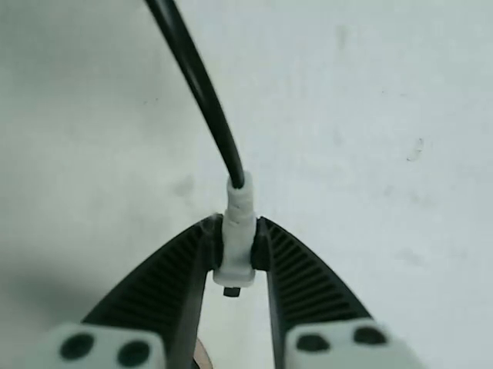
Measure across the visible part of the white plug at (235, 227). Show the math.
True size ≈ 1.2 cm
Edges: (222, 226), (255, 231)
Apparent size = √((255 − 222)² + (231 − 226)²) = 33 px
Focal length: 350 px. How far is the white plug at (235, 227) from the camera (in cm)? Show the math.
Depth = focal length × true size / apparent size = 350 × 1.2 / 33 = 12.7 cm
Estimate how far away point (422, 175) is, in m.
0.20
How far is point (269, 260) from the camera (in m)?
0.11
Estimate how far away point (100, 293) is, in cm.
22.1
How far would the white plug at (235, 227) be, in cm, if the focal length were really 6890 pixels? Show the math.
Depth = focal length × true size / apparent size = 6890 × 1.2 / 33 = 250.5 cm
